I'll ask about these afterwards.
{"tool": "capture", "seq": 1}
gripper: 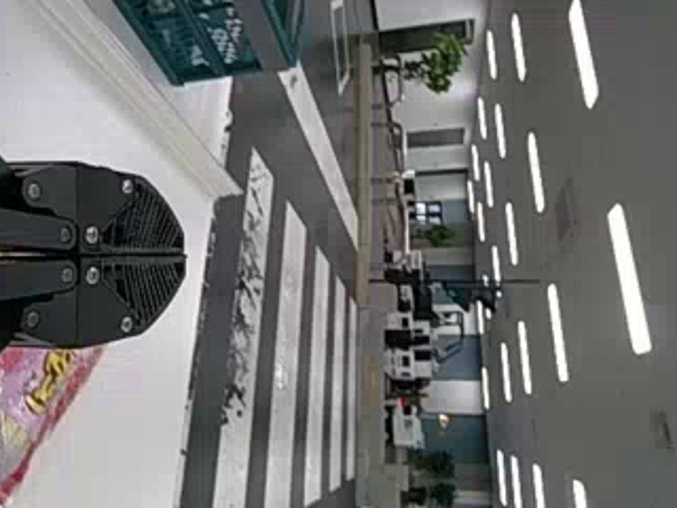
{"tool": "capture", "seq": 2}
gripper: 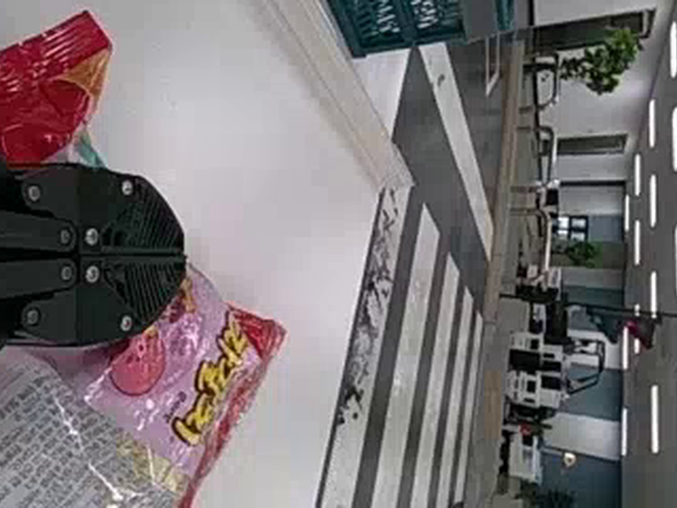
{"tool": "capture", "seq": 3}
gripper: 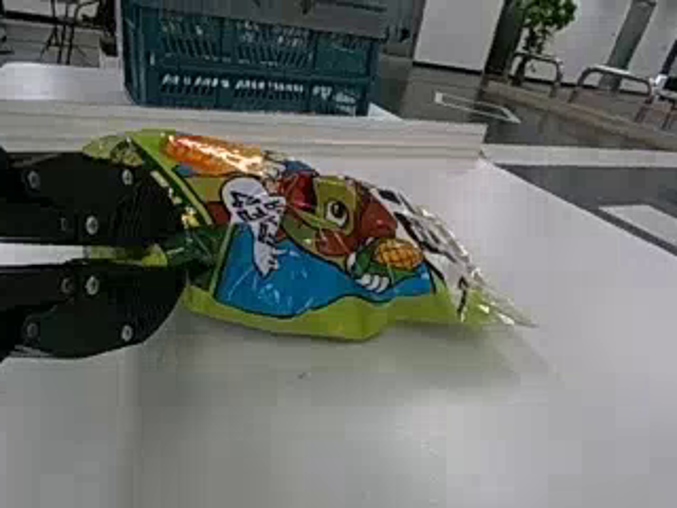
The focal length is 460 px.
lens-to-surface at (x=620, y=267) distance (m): 0.38
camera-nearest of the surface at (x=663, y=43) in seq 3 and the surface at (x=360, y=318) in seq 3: surface at (x=360, y=318) in seq 3
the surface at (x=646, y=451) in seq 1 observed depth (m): 3.70
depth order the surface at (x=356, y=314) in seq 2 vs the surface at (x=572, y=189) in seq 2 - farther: surface at (x=572, y=189) in seq 2
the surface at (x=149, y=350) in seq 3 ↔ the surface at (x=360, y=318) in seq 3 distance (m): 0.10
